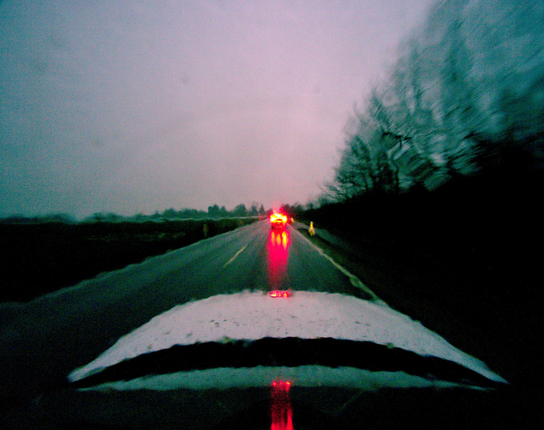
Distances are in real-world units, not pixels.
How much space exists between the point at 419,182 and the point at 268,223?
14381 millimetres

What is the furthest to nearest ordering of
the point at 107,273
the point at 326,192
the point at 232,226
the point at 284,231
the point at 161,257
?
1. the point at 232,226
2. the point at 326,192
3. the point at 284,231
4. the point at 161,257
5. the point at 107,273

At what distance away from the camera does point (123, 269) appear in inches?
259

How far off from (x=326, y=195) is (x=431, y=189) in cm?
1924

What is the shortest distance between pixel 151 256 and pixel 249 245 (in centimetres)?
452

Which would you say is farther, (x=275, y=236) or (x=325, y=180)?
(x=325, y=180)

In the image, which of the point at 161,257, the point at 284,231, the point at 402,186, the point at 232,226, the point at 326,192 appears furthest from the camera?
the point at 232,226

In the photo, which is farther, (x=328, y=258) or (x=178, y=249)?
(x=178, y=249)

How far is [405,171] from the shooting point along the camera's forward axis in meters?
13.8

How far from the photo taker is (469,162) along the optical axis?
7628 millimetres

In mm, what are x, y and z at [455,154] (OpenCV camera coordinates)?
(8063, -2644, 9129)

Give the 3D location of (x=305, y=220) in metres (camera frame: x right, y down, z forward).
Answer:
(2.39, 0.52, 16.43)

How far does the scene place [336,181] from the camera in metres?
23.1

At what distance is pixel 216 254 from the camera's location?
8177 mm

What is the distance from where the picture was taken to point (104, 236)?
1222 inches

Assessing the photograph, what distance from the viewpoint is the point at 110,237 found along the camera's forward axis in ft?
101

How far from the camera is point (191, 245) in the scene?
11572 mm

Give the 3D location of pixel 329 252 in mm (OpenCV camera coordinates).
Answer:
(2153, 1555, 8210)

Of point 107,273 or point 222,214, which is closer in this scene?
point 107,273

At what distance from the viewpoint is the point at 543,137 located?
22.8 feet

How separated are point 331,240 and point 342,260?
22.1ft

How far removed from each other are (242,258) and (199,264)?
5.31 feet

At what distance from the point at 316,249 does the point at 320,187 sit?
23.4m
